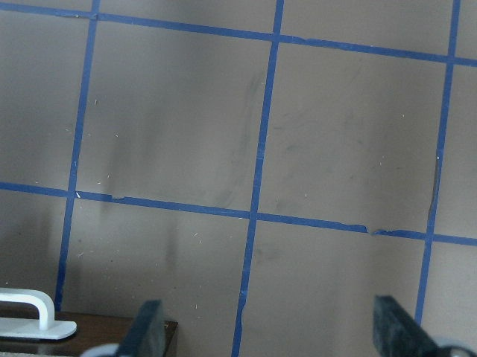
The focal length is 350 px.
Compute the distance along the gripper's forward axis from the finger tips to the white bar handle. In m, please. 0.162 m.
State the lateral offset of the white bar handle with respect to the gripper tips. In m, please. Left 0.208 m.
